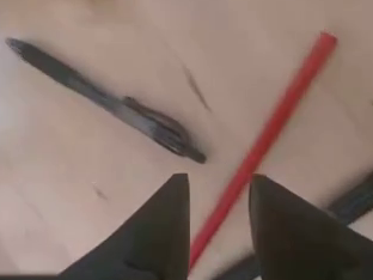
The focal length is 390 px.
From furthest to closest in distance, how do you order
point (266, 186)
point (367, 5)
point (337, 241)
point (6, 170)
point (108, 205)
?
point (6, 170)
point (108, 205)
point (367, 5)
point (266, 186)
point (337, 241)

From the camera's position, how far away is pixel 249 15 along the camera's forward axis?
18.0 cm

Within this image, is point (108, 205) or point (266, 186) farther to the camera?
point (108, 205)

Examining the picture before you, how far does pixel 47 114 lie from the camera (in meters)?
0.24

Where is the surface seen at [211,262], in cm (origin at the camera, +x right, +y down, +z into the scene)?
(1.4, 6.6, 21.1)

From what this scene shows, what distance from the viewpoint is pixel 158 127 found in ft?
0.67

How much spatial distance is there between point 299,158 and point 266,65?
0.05 meters

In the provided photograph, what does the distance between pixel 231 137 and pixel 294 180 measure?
3.6 cm

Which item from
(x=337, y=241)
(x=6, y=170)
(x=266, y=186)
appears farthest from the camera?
(x=6, y=170)

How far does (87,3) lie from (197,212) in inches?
5.13

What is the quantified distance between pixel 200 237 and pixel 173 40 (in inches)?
4.11

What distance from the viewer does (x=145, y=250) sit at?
64 mm

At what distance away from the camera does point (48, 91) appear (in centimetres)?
23.7

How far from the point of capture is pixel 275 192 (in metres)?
0.09

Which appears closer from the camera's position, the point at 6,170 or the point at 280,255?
the point at 280,255

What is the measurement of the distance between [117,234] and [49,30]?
0.628 feet

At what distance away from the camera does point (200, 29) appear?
191 millimetres

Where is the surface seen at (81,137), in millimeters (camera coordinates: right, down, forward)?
(-62, -1, 233)

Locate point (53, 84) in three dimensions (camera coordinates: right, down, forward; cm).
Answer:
(-8.1, -3.4, 23.5)

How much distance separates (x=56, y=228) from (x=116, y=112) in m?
0.10

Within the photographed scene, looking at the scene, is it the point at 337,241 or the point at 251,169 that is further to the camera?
the point at 251,169

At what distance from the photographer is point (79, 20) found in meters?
0.22

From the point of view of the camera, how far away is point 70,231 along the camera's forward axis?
0.818 ft
